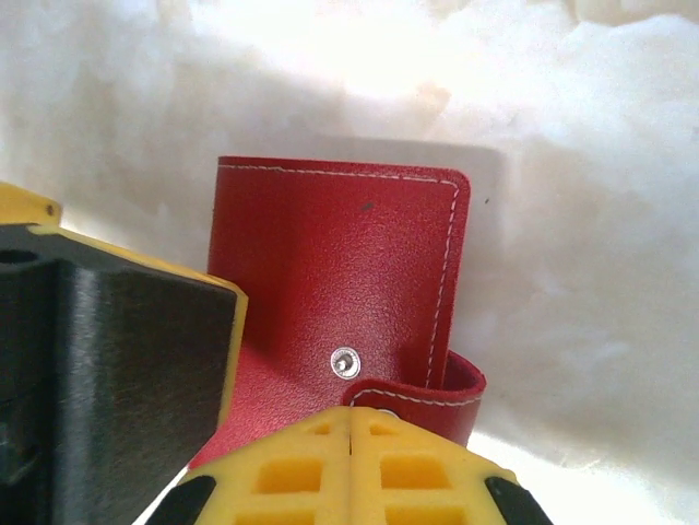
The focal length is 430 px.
### What's the spatial distance between point x=399, y=283 and point x=533, y=139? Give it in centimeters. Leave out the unit.
5

### So how far away from us is point x=570, y=365 in this picture? Give it in centimeters. Leave out the unit.
11

### How far back from point x=71, y=446 is point x=399, y=283 along the optical axis? Give it in centimeters. Leave out the unit.
4

### Is point x=71, y=317 set back farther from the camera than point x=682, y=487?
no

### Can you tell how far point x=393, y=481 is from the camera? Give it in centimeters. Leave out the unit.
7

### How much distance separates the camera from point x=533, y=139? Give it in centimeters. Leave out the unit.
11

### Please estimate how far point x=393, y=481 lies from point x=682, y=487. Give it in centimeters. Leave out the unit.
8

